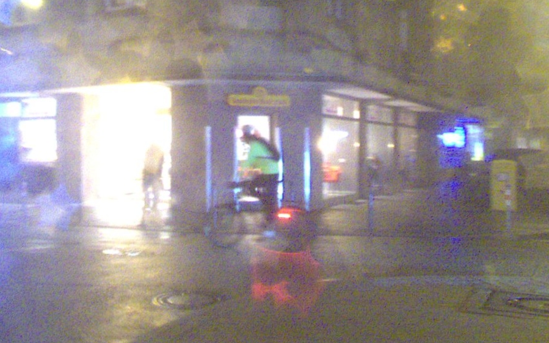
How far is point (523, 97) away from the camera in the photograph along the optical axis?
69037mm

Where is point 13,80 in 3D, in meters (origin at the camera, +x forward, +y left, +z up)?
(17.16, 7.78, 2.63)

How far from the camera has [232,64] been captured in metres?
14.5

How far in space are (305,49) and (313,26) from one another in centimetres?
67

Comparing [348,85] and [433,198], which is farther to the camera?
[433,198]

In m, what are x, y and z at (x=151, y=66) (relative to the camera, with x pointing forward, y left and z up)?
(14.97, 3.11, 2.57)

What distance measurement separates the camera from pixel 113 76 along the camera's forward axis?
13816 mm

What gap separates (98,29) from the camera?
15.7 m

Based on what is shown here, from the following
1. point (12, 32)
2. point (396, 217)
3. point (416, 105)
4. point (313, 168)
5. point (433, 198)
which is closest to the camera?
point (313, 168)

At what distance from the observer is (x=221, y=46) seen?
47.0ft

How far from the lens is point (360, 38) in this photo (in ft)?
61.4

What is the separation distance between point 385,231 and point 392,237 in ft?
3.98

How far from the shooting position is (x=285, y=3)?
48.6 feet

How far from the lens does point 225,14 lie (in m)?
14.3

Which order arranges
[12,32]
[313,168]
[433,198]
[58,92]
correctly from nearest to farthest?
[313,168] < [58,92] < [12,32] < [433,198]

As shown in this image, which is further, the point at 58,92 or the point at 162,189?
the point at 58,92

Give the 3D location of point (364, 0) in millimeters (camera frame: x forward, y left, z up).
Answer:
(19314, -2761, 5176)

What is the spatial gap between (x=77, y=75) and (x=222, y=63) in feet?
14.5

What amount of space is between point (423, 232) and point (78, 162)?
8966 mm

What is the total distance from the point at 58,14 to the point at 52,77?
1.74m

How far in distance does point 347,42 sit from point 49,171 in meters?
9.33

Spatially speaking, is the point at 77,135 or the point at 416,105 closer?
the point at 77,135

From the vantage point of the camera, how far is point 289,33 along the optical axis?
14792 mm
